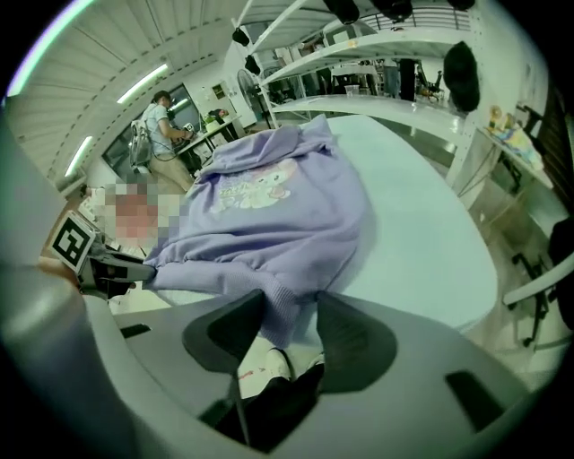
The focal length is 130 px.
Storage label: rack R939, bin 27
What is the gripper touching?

The edge of a purple garment.

which of the spot at (282, 309) and the spot at pixel (281, 252) does the camera see from farther away

the spot at pixel (281, 252)

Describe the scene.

A purple garment with a cartoon print lies on a white table, with dark gripper jaws at its near edge. Behind it are white shelves with dark items on them, and a person with a backpack stands by a table at the back left. Part of the left side is pixelated, next to a black-and-white square marker.

From the camera, how far is the spot at pixel (347, 174)?

roughly 187 mm

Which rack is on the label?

R939

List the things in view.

Purple garment, white table, gripper jaws, white shelves, person with backpack, black-and-white marker, ceiling lights

Tell me how far into the scene the spot at pixel (348, 211) sits, measured from the camera.

roughly 153 mm

